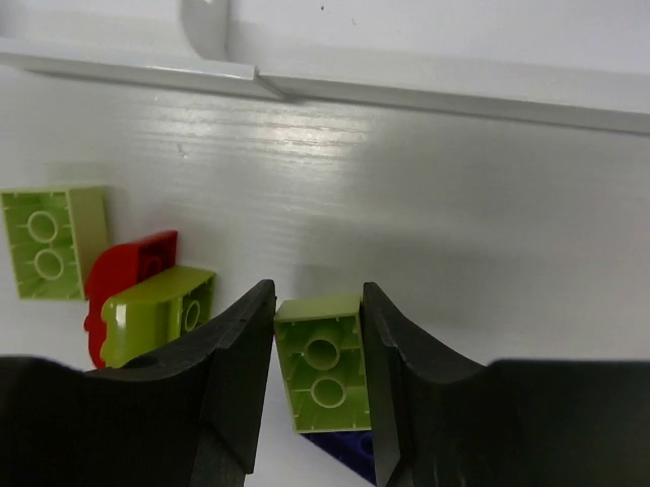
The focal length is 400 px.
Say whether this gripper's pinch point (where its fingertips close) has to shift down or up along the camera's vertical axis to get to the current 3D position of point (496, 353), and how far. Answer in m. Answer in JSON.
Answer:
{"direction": "down", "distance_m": 0.030}

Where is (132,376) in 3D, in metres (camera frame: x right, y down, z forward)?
(-0.031, 0.021, 0.061)

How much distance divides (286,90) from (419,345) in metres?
0.109

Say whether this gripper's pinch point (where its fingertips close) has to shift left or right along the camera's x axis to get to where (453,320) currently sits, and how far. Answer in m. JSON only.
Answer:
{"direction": "right", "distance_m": 0.057}

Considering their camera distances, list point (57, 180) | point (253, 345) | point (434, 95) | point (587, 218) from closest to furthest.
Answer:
point (253, 345), point (434, 95), point (587, 218), point (57, 180)

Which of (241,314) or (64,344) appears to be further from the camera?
(64,344)

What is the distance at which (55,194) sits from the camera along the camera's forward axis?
159 millimetres

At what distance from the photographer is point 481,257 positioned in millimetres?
164

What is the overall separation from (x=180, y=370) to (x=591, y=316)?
0.542 ft

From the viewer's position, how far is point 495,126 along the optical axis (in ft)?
0.504

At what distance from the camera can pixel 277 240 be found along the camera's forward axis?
0.173 metres

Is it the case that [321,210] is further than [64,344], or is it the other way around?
[64,344]

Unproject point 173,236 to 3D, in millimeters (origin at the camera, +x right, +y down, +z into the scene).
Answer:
(-70, -2, 174)

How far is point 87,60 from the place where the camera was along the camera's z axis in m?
0.123

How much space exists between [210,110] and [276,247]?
63 mm

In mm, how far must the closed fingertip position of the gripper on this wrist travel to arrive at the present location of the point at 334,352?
24

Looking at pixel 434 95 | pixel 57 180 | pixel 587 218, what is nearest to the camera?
pixel 434 95

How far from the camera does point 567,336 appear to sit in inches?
6.58

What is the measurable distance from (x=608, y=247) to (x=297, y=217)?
0.127m

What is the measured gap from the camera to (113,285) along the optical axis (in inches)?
5.89

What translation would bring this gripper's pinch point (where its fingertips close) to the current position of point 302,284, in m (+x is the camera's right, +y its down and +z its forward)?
(-0.008, 0.000, 0.026)

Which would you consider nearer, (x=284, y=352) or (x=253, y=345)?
(x=253, y=345)

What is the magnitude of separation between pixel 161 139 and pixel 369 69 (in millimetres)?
91

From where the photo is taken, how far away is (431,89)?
0.127 metres

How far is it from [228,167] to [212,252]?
0.038m

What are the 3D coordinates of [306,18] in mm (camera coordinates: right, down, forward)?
(-11, -85, 151)

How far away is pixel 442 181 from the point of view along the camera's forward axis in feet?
0.525
